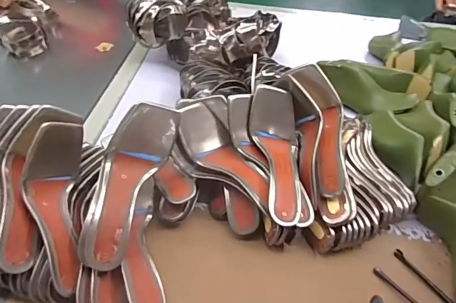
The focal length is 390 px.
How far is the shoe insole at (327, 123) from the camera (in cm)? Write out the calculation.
Edge pixels: (308, 64), (341, 195)
Physical span ~ 21.5 cm
Apparent span = sqrt((341 - 308)**2 + (195 - 64)**2) = 135 px
Distance from the camera = focal length * physical span / apparent span = 390 * 21.5 / 135 = 62.1 cm
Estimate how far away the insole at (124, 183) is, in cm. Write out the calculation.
Edge pixels: (159, 105), (85, 266)
Physical span ~ 24.0 cm
Apparent span = sqrt((159 - 85)**2 + (266 - 105)**2) = 177 px
Distance from the camera = focal length * physical span / apparent span = 390 * 24.0 / 177 = 52.9 cm
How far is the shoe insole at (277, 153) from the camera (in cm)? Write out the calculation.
Edge pixels: (268, 85), (280, 226)
Physical span ~ 21.4 cm
Apparent span = sqrt((280 - 268)**2 + (226 - 85)**2) = 142 px
Distance from the camera = focal length * physical span / apparent span = 390 * 21.4 / 142 = 58.8 cm
